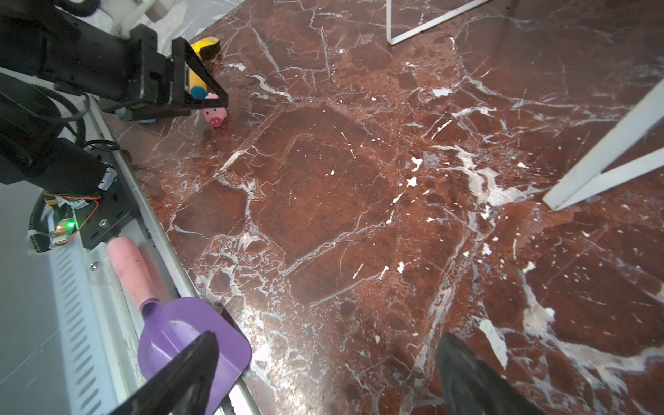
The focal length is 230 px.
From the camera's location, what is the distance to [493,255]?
184mm

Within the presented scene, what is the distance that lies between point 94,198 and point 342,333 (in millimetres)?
360

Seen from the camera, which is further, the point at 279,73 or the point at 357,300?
the point at 279,73

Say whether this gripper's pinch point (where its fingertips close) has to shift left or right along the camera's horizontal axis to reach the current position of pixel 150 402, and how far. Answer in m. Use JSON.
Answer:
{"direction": "left", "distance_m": 0.044}

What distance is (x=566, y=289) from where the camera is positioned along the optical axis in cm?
16.4

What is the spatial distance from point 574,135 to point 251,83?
407 mm

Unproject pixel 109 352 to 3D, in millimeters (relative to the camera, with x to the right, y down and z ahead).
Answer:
(-201, 126, 219)

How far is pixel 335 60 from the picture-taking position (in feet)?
1.17

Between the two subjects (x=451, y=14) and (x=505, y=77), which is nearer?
(x=505, y=77)

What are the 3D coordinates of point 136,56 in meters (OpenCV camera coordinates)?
(-0.180, -0.137, 0.225)

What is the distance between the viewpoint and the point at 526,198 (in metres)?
0.20

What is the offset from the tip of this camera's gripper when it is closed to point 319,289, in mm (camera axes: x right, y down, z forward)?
(-2, 15, 109)

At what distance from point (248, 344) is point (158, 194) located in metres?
0.23

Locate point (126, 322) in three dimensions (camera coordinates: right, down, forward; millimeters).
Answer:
(-192, 104, 228)

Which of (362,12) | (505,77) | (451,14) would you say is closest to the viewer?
(505,77)

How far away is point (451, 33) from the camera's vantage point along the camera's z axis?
0.32 metres

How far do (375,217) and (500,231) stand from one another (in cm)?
10.1

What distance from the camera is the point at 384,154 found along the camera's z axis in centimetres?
25.4

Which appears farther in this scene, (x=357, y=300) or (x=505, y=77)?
(x=505, y=77)

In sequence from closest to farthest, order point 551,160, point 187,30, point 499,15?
point 551,160 < point 499,15 < point 187,30

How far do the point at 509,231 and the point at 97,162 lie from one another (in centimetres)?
48.3

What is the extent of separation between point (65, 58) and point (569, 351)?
1.394ft

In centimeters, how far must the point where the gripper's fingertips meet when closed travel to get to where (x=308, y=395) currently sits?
10.9

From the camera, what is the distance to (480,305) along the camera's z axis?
0.562 feet

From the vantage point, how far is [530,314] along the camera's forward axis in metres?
0.16

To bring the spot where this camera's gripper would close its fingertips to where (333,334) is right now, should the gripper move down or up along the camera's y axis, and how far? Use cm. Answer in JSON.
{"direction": "down", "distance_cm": 4.3}

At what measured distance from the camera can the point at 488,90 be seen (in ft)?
0.85
